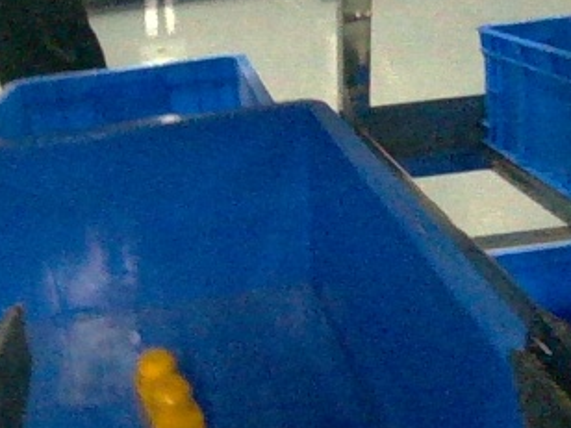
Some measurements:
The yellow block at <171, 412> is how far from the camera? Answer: 46.5 cm or so.
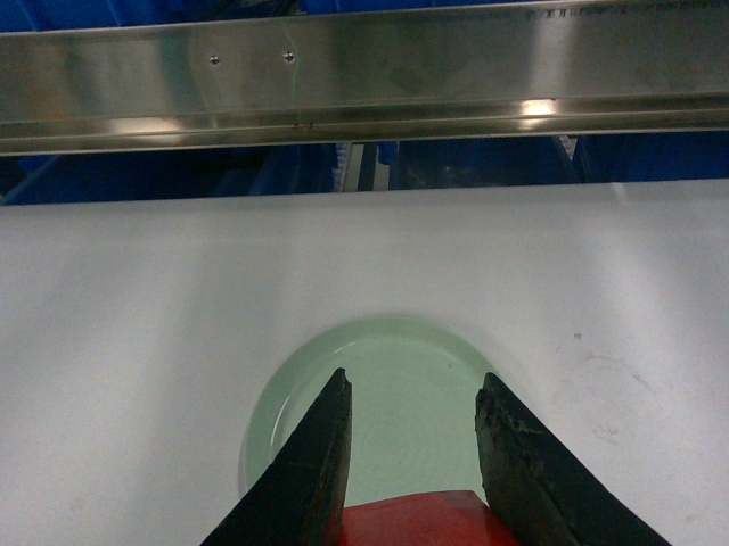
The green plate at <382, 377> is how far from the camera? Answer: 34.0 cm or so.
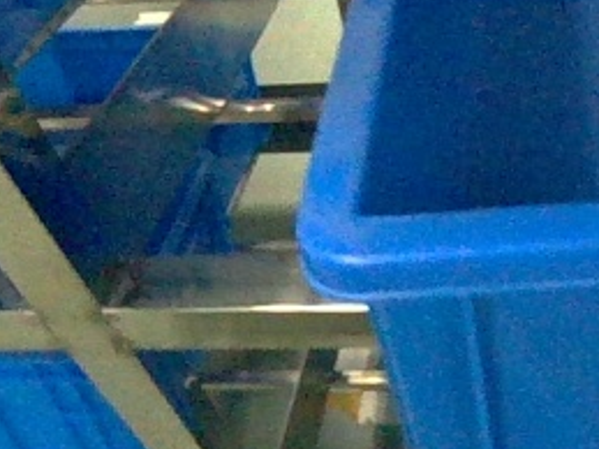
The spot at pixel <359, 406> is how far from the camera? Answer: 119.1 cm or so.
